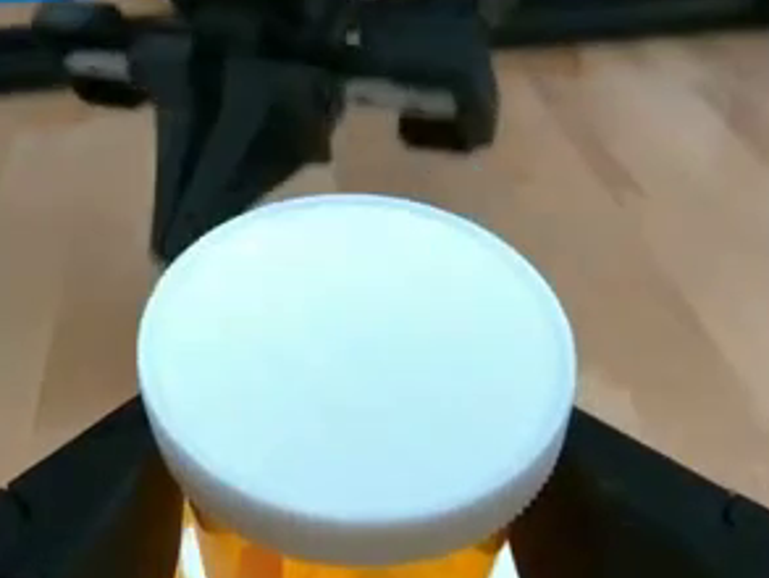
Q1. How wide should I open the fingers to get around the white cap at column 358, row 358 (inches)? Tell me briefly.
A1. Looks like 1.6 inches.

